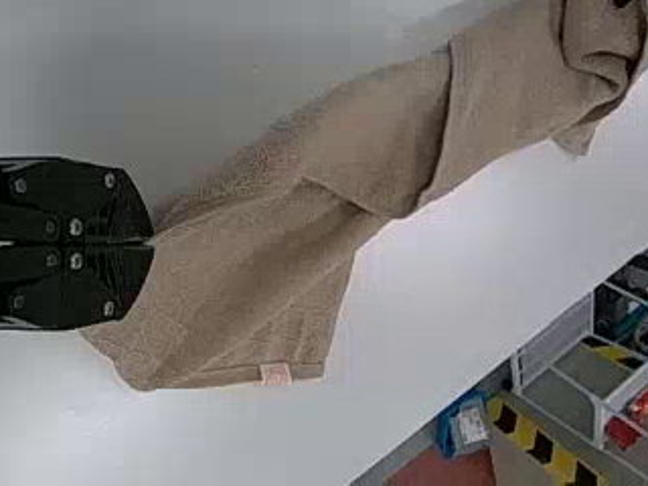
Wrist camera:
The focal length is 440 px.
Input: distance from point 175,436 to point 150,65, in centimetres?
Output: That's roughly 28.9 cm.
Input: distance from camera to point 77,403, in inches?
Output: Roughly 12.2 in from the viewpoint.
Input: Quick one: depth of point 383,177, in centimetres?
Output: About 35.1 cm.
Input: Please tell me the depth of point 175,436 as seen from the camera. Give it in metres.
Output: Point 175,436 sits about 0.361 m away.
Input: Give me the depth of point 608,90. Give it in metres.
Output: Looks like 0.425 m.
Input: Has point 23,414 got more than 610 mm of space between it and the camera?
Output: no
